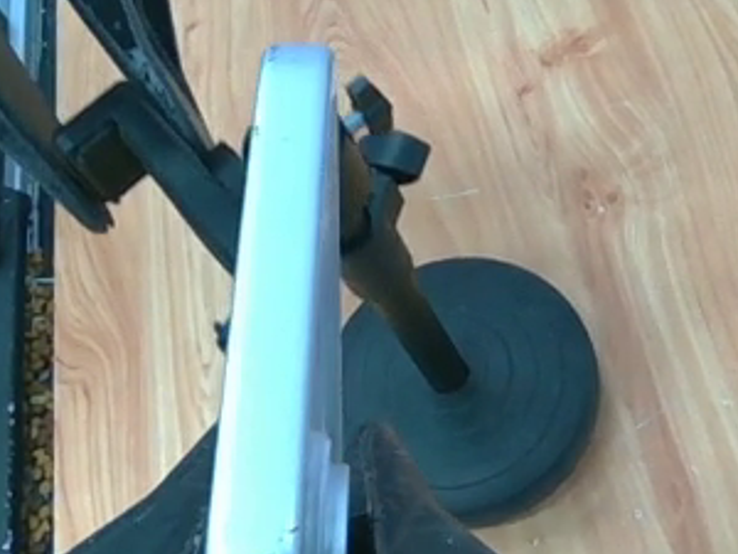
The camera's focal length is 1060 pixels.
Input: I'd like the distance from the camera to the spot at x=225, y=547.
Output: about 8.2 cm
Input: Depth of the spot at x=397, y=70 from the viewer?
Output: about 55.5 cm
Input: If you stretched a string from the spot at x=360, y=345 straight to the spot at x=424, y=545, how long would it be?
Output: about 34.9 cm
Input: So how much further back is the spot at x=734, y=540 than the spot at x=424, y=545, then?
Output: about 29.7 cm
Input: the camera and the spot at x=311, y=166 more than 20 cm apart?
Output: no
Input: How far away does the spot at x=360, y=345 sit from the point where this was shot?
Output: about 44.3 cm
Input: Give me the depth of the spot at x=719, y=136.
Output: about 47.9 cm
